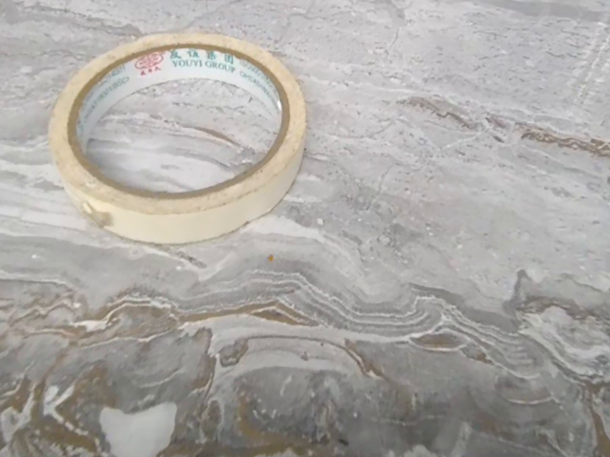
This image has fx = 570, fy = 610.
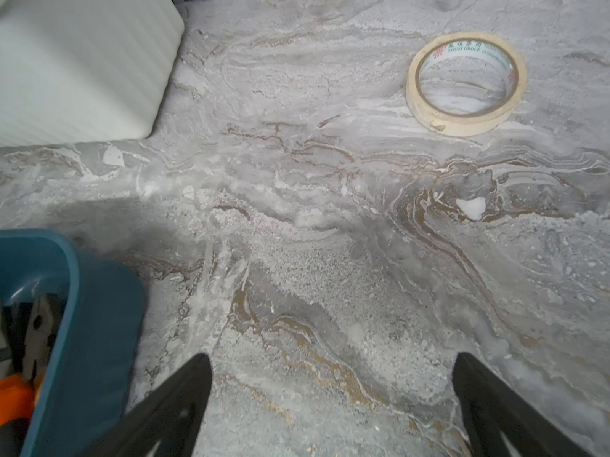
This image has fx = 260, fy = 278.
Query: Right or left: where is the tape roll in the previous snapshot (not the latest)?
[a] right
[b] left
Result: [b] left
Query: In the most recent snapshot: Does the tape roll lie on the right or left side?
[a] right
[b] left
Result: [a] right
